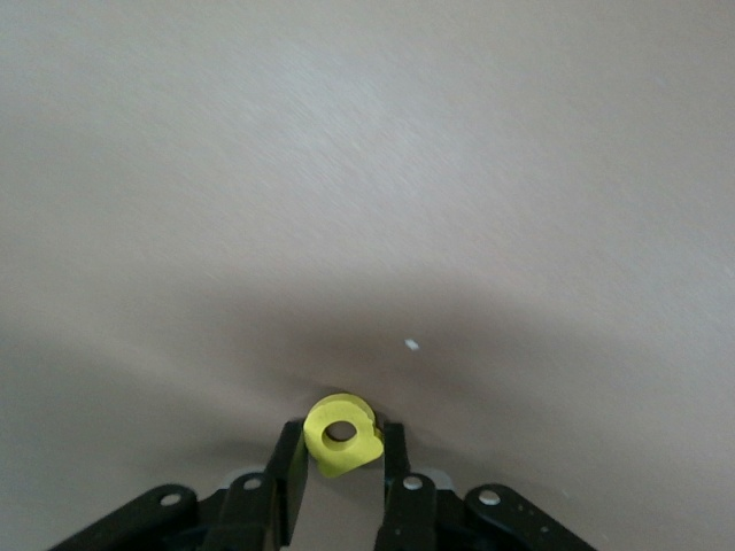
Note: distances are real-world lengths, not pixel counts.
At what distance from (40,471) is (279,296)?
0.374ft

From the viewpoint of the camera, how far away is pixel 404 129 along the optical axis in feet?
0.50

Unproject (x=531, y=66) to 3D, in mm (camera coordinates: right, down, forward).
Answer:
(54, -73, 150)

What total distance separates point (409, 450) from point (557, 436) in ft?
0.18

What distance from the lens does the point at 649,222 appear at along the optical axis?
0.503 feet

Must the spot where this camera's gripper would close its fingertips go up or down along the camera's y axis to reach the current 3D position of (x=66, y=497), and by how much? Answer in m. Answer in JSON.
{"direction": "down", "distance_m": 0.020}

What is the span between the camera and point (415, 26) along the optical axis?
0.15 m

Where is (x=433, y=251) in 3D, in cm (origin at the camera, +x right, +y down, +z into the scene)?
(2.2, -1.0, 15.6)

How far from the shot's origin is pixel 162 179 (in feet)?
0.51

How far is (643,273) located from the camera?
155mm

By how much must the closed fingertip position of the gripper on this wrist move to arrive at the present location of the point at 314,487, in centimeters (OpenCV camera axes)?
(-1.1, 1.5, 0.0)

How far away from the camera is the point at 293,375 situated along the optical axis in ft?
0.53

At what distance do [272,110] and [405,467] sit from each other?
0.12 meters

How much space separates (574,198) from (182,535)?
0.15 meters

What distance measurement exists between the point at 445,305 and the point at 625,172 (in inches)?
3.03

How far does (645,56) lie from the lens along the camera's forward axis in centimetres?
14.8

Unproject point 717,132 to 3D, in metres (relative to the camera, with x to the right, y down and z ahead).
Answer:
(0.118, -0.050, 0.150)

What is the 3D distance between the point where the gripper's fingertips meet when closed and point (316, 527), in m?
0.03

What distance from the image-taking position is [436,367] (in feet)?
0.52

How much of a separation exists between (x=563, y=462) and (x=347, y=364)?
87 millimetres

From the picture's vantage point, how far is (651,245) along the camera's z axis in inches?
6.06

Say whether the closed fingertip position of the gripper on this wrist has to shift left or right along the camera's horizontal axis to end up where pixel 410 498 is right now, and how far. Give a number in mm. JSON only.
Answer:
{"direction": "right", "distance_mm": 20}
